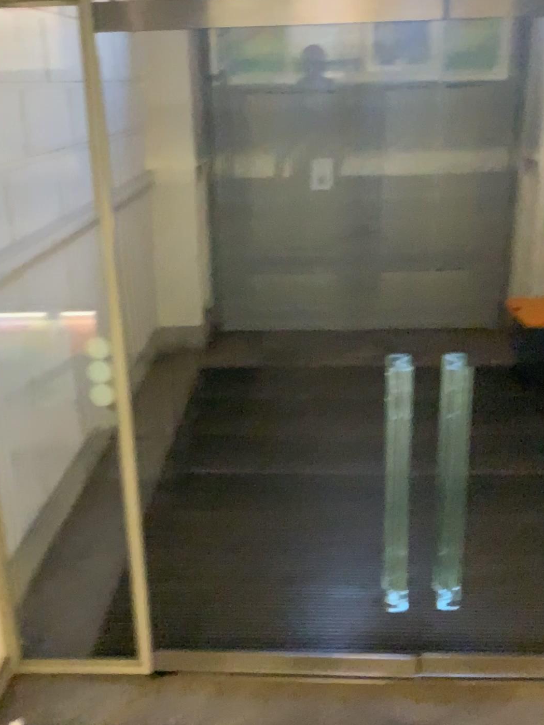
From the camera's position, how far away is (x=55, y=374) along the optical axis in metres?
4.91

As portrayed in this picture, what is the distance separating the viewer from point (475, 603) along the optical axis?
4.36 m

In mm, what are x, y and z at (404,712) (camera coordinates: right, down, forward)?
(577, 1520, 3615)

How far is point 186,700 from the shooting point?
3.71m

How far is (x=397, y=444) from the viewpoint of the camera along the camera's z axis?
140 inches

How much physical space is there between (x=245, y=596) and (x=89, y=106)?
8.62 feet

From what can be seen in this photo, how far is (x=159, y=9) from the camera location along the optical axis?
9.79 feet

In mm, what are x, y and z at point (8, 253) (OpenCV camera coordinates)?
(-1341, -552, 4242)

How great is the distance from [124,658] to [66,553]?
111 centimetres

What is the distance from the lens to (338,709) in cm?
365

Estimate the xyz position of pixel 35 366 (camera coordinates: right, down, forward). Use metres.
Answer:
(-1.32, 0.02, 4.67)

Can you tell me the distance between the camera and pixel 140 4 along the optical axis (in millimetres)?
2980

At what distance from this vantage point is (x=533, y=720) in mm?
3548

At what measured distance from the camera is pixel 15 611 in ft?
14.0

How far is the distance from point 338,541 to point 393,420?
67.2 inches
